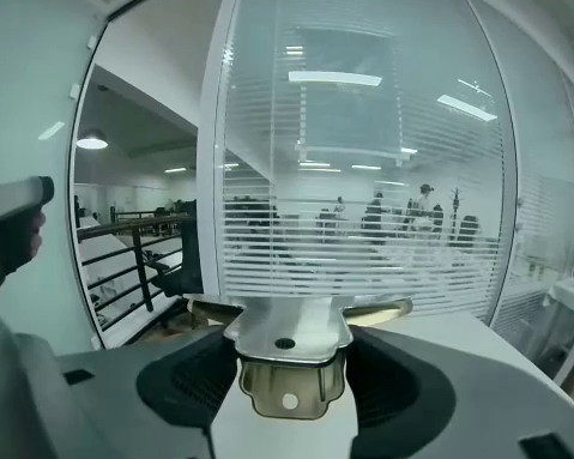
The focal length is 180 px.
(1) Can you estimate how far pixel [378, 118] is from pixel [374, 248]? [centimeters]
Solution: 38.3 cm.
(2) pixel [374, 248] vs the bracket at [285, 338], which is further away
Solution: Pixel [374, 248].
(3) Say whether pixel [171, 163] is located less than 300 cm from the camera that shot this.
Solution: No.
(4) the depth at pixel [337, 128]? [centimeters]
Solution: 46.6 cm.
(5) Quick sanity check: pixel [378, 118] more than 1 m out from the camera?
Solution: No.
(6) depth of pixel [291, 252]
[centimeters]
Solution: 52.3 cm.
